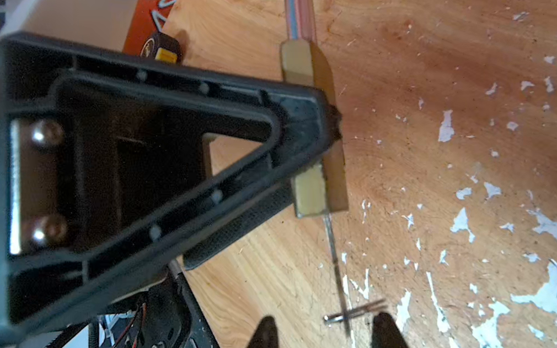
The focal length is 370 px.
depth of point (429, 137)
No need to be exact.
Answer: 22 centimetres.
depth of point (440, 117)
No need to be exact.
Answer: 22 centimetres.
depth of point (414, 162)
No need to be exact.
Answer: 23 centimetres.
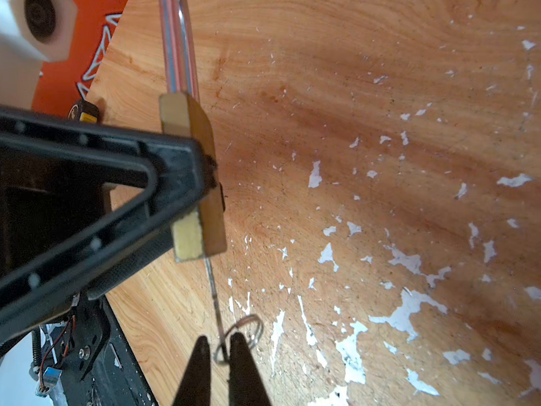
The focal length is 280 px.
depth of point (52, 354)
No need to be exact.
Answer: 33 centimetres.
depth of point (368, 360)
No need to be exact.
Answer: 18 centimetres.
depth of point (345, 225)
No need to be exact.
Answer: 20 centimetres.
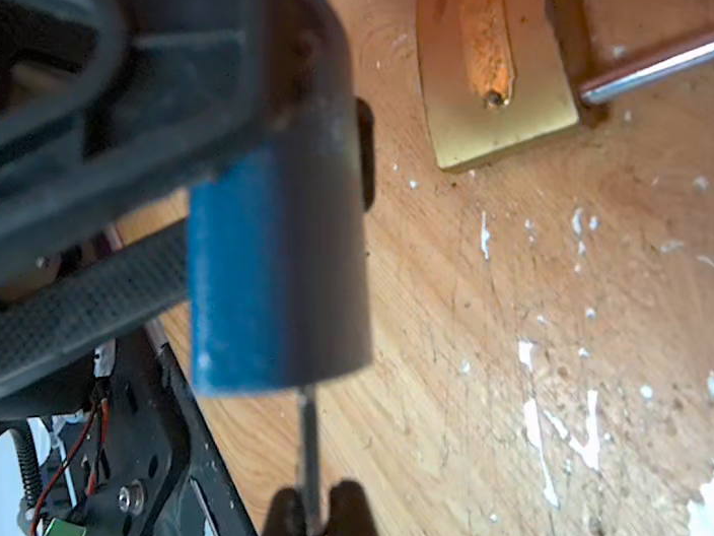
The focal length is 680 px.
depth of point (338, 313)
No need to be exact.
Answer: 6 centimetres.
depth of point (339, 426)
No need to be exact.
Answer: 24 centimetres.
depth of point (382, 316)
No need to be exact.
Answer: 23 centimetres.
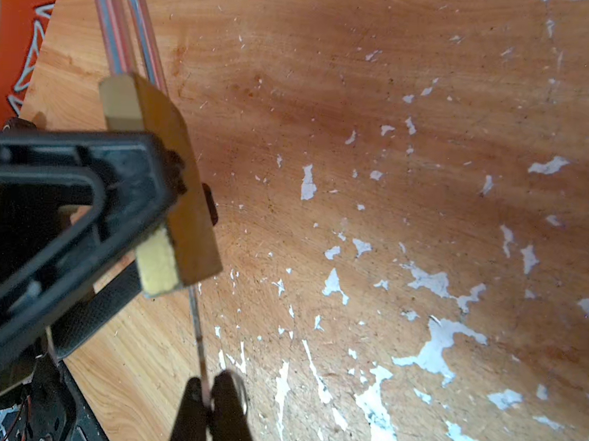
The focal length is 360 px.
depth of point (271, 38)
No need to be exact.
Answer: 24 centimetres.
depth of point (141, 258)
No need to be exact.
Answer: 7 centimetres.
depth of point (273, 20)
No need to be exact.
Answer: 24 centimetres.
